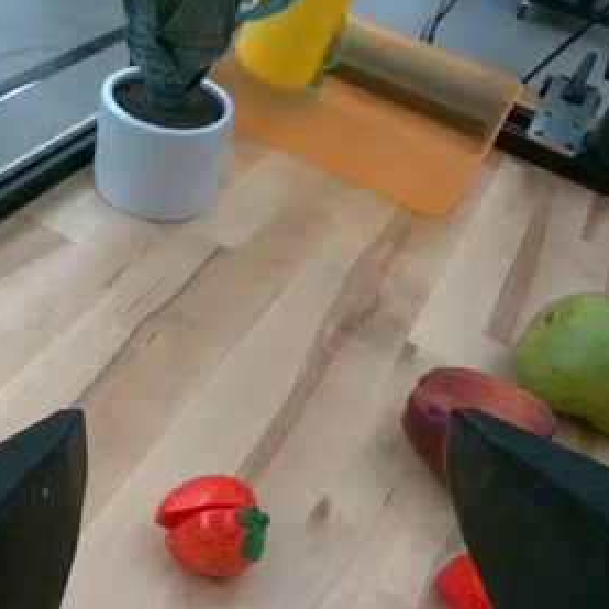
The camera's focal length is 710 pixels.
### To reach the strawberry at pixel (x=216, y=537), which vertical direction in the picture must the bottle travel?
Down.

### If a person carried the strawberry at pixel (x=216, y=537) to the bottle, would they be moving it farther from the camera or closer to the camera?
Farther.

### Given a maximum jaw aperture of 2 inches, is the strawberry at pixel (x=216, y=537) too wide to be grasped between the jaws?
Nope.

